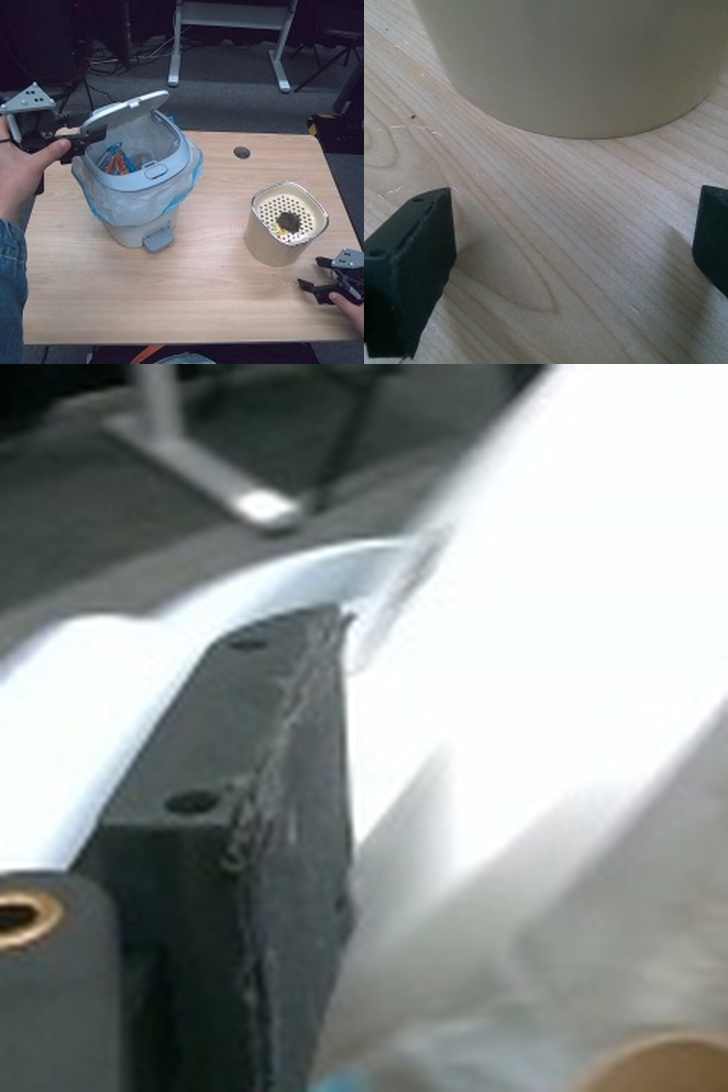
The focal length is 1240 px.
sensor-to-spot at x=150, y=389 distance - 2.31 metres
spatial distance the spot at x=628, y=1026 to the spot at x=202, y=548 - 1.86 metres
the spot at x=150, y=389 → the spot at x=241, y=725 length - 2.34 metres
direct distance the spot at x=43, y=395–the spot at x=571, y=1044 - 2.37 metres
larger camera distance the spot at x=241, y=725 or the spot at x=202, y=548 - The spot at x=202, y=548
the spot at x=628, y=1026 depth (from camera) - 0.31 metres
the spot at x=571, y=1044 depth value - 0.32 metres
